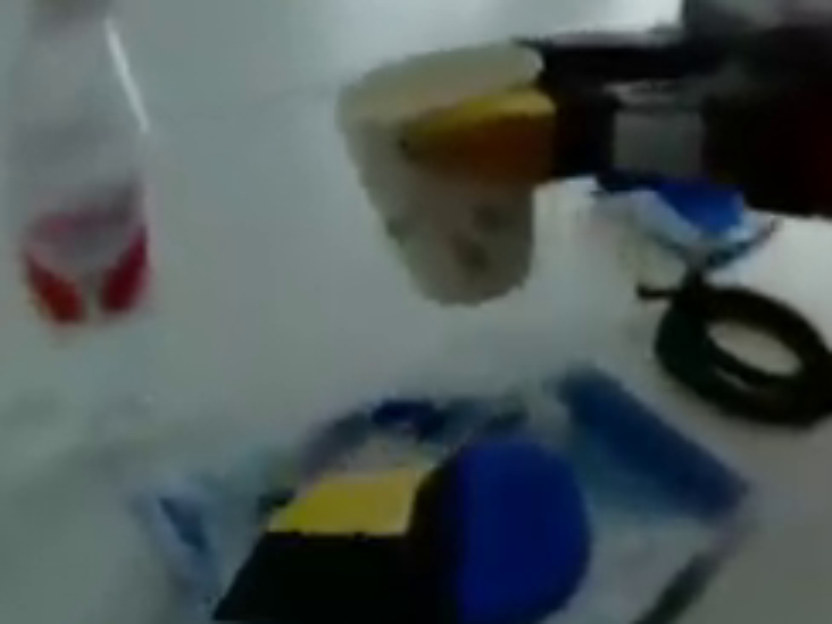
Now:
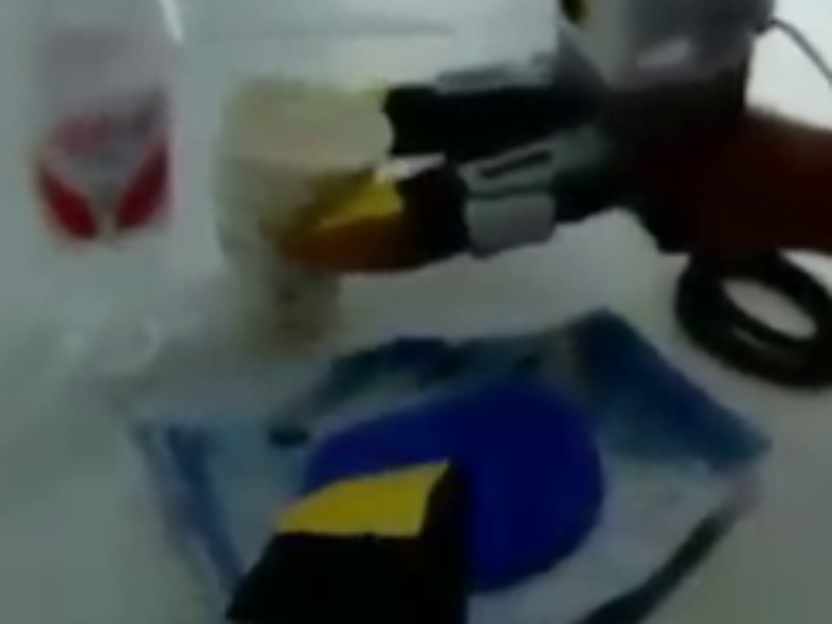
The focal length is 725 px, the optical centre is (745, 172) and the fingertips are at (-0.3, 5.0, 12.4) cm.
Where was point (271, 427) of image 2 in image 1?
[261, 490]
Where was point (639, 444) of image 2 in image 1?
[623, 496]
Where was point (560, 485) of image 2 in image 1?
[547, 539]
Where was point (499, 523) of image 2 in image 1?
[486, 571]
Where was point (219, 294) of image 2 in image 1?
[205, 371]
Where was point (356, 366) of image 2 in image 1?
[346, 429]
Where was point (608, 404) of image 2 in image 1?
[591, 455]
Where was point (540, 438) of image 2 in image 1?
[526, 489]
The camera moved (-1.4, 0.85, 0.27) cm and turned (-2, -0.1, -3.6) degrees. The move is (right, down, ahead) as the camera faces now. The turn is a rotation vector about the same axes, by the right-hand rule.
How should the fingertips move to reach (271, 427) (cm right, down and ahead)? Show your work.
Same point in image 1: (261, 490)
Lens distortion: too large to triangulate
Depth ≈ 18.8 cm
Right of the camera ≈ -15.5 cm
Down from the camera ≈ 8.3 cm
Offset = (right, down, depth) - fingertips = (-15.5, 8.3, 18.8) - (-0.3, 5.0, 12.4) = (-15.2, 3.3, 6.4) cm
Between the fingers? no
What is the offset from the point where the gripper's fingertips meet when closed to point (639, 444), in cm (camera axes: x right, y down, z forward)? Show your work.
Same point in image 1: (623, 496)
Lens distortion: too large to triangulate
Depth ≈ 26.4 cm
Right of the camera ≈ -4.1 cm
Down from the camera ≈ 10.5 cm
Offset = (right, down, depth) - fingertips = (-4.1, 10.5, 26.4) - (-0.3, 5.0, 12.4) = (-3.8, 5.5, 14.0) cm
Between the fingers? no
